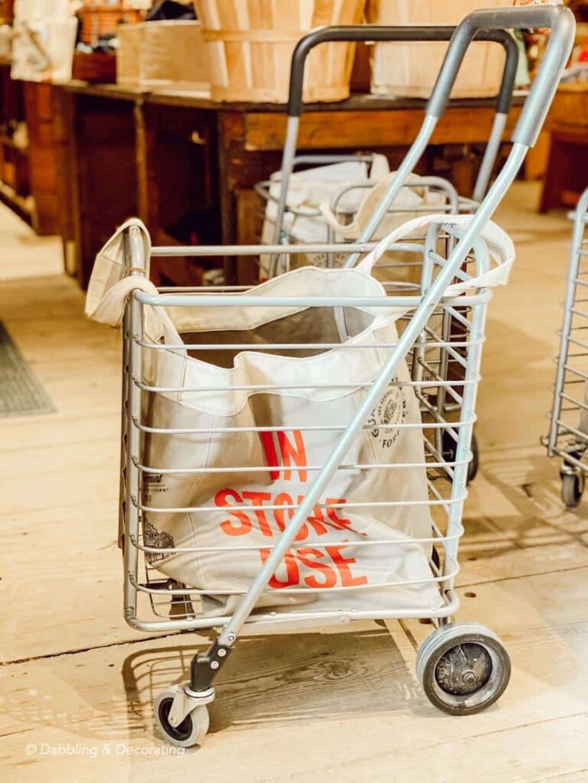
The object referred to as the shopping cart near (341, 433) is roughly 3.5 ft long.
Out of the black rubber handle grip near (396, 37) and the canvas tote bag near (279, 447), the one further from the camera is the black rubber handle grip.
Between the canvas tote bag near (279, 447) and the black rubber handle grip near (396, 37), the physically larger object is the canvas tote bag.
Side to side, the width of the canvas tote bag near (279, 447) is about 1.3 ft.
From the shopping cart near (341, 433) to the black rubber handle grip near (396, 37) it is 2.6 ft.
